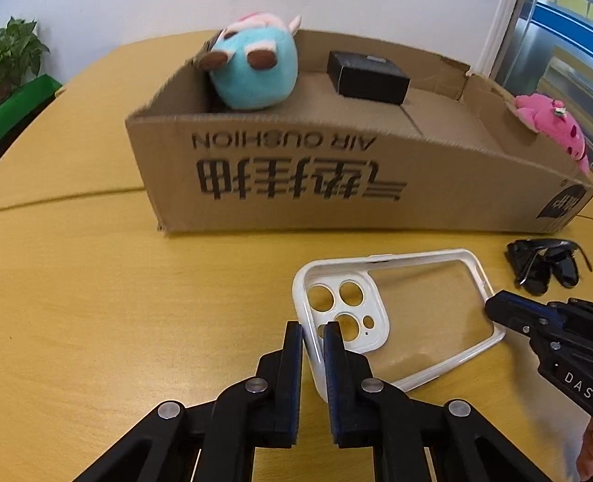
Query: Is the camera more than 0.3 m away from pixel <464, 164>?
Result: nope
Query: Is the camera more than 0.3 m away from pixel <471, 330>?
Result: nope
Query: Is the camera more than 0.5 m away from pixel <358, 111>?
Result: nope
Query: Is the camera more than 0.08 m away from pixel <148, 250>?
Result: yep
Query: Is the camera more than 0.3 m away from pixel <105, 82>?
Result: yep
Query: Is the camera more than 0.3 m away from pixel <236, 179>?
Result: nope
